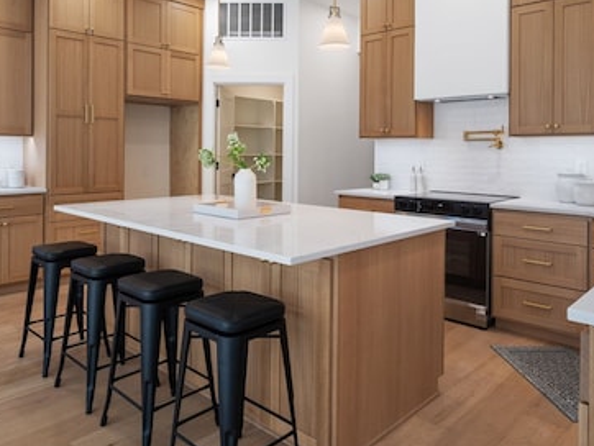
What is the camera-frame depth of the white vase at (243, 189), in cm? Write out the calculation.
Edge pixels: (245, 168), (245, 210)
Physical size across the line of sight ≈ 22.8 cm
Size in the image = 210 - 168 = 42 px
Focal length ≈ 500 px
Depth = focal length · physical size / size in the image = 500 · 22.8 / 42 = 271.4 cm
